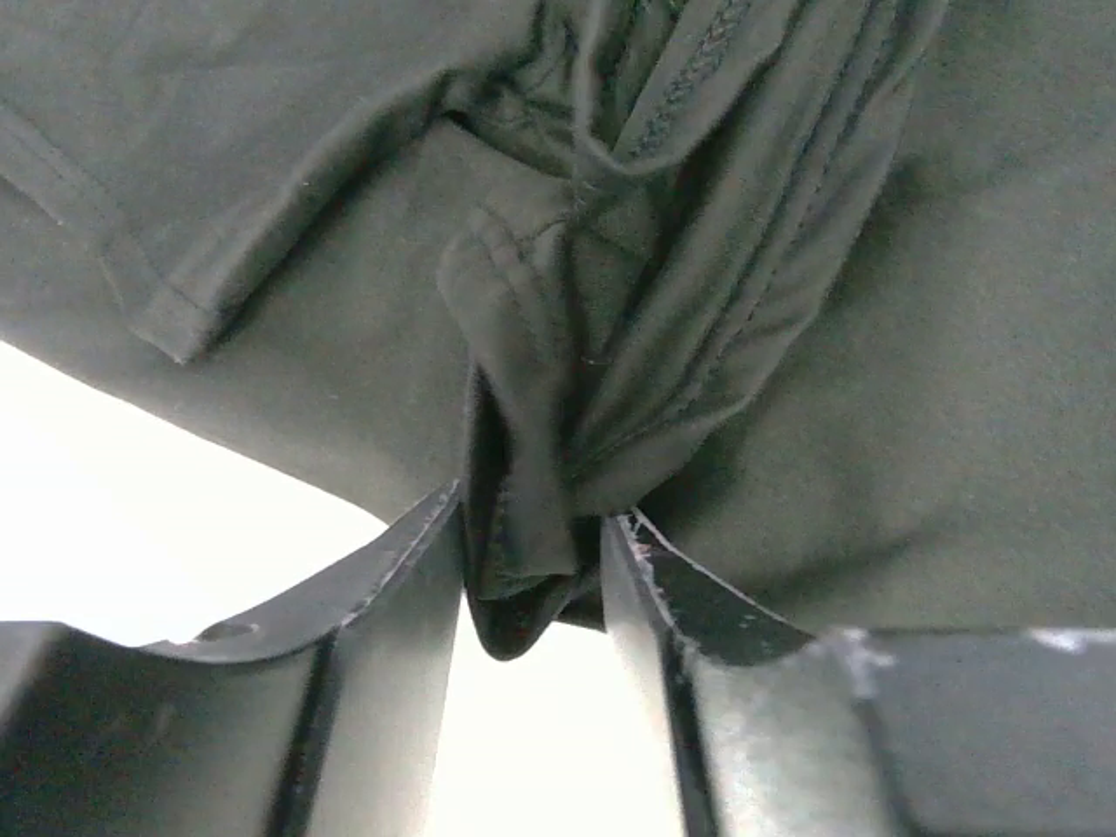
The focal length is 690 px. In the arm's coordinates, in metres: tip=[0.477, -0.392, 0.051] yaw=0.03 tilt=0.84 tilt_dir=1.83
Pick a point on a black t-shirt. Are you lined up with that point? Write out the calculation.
Black t-shirt: pixel (351, 157)
Spot straight below the gripper: (531, 505)
Offset right in the picture ≈ -0.044 m
Offset up in the picture ≈ 0.076 m
Picture right, in the arm's axes = (cos(yaw), sin(yaw)) = (cos(0.03), sin(0.03)) = (1.000, 0.030)
Picture up, in the arm's axes = (-sin(yaw), cos(yaw)) = (-0.030, 1.000)
Move = offset right × picture right + offset up × picture up = -0.044 × (1.000, 0.030) + 0.076 × (-0.030, 1.000) = (-0.046, 0.075) m
Goal = tip + move = (0.477, -0.392) + (-0.046, 0.075) = (0.431, -0.317) m
Length of the move = √((-0.046)² + 0.075²) = 0.088 m
Lined up (within 0.02 m)? 0.088 ≥ 0.02, so no
